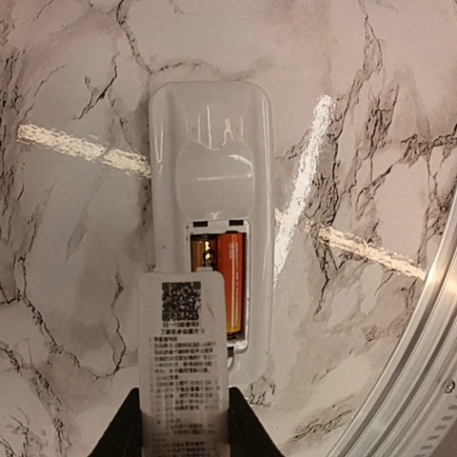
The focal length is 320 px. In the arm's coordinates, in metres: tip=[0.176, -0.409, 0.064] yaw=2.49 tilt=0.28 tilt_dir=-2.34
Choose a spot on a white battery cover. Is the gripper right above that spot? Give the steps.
White battery cover: at (184, 357)
Going straight down, the gripper lands at: (185, 402)
Offset right in the image ≈ 0.000 m
Offset up in the image ≈ 0.023 m
Image right, in the arm's axes = (cos(yaw), sin(yaw)) = (cos(2.49), sin(2.49)) = (-0.795, 0.606)
Image up, in the arm's axes = (-sin(yaw), cos(yaw)) = (-0.606, -0.795)
Move = offset right × image right + offset up × image up = 0.000 × (-0.795, 0.606) + 0.023 × (-0.606, -0.795) = (-0.014, -0.018) m
Target = tip + move = (0.176, -0.409) + (-0.014, -0.018) = (0.162, -0.427) m
Length of the move = √((-0.014)² + (-0.018)²) = 0.023 m
Lined up (within 0.02 m)? 0.023 ≥ 0.02, so no
